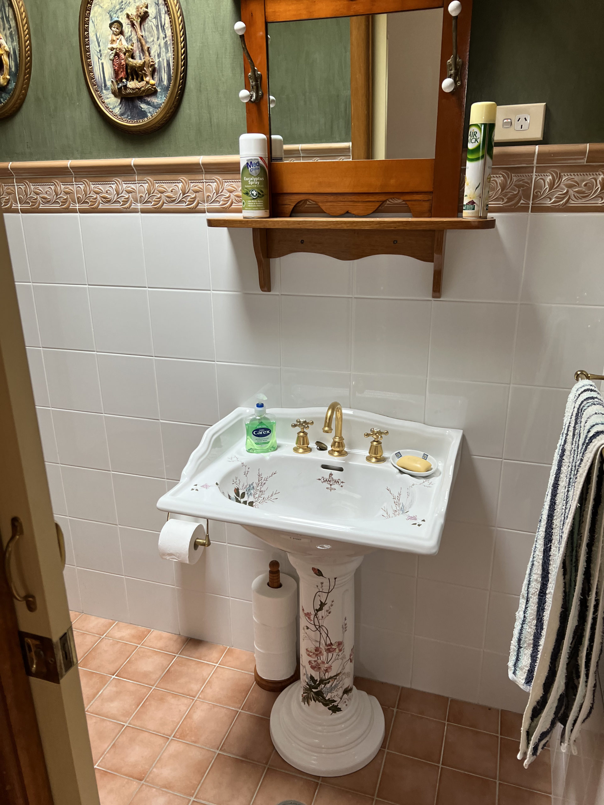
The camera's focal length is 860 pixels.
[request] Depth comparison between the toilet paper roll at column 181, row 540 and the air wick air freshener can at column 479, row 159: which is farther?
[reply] toilet paper roll
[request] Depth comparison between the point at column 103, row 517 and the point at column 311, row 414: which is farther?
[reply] point at column 103, row 517
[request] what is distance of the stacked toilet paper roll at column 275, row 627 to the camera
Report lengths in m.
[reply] 2.08
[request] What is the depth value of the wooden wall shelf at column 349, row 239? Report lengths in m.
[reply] 1.84
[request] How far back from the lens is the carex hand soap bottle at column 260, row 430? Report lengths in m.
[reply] 1.92
